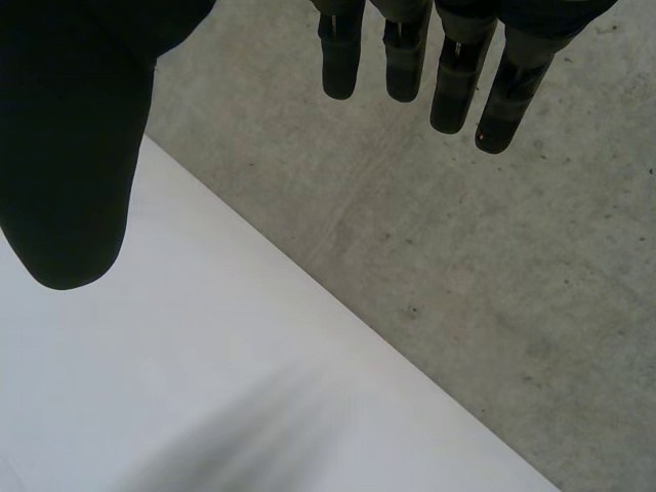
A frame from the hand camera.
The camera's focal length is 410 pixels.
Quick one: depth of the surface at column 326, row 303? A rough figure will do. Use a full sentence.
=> The surface at column 326, row 303 sits 707 mm from the camera.
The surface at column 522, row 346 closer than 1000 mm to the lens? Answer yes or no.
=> Yes
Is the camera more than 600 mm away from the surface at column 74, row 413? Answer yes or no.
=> No
